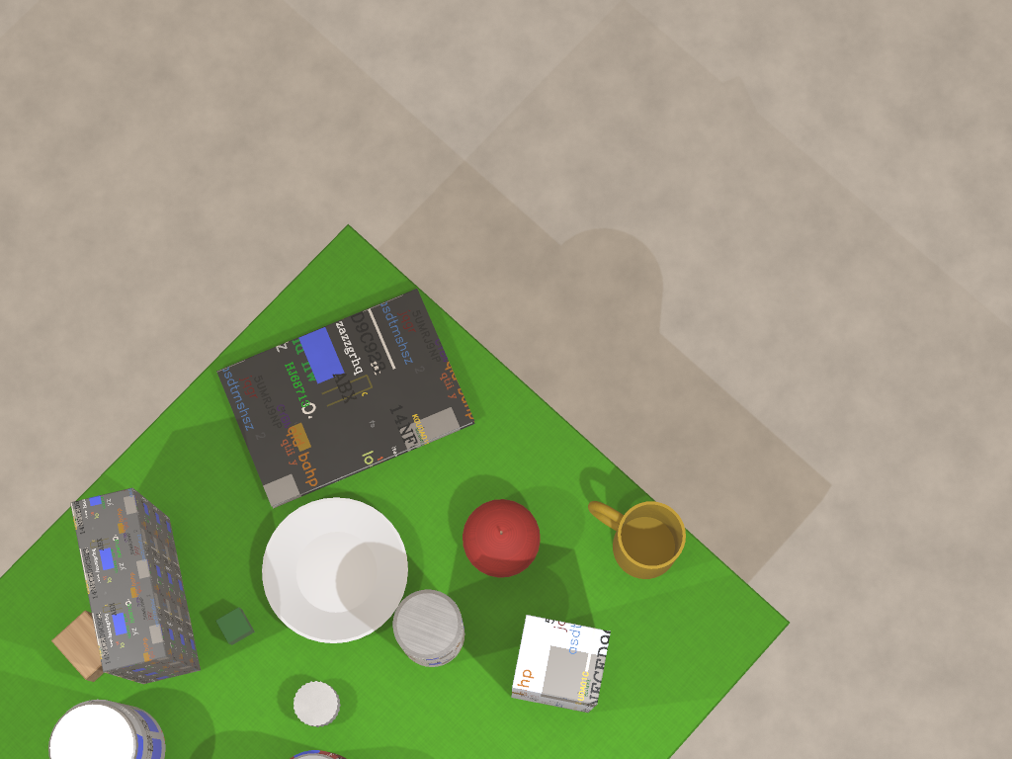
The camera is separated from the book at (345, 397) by 193 cm.
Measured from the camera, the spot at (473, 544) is 185 cm away.
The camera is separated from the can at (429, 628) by 178 cm.
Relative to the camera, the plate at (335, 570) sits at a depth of 191 cm.
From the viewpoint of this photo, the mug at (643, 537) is 191 cm away.
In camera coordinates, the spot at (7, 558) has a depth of 253 cm.
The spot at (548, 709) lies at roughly 188 cm from the camera.
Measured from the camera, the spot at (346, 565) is 191 cm away.
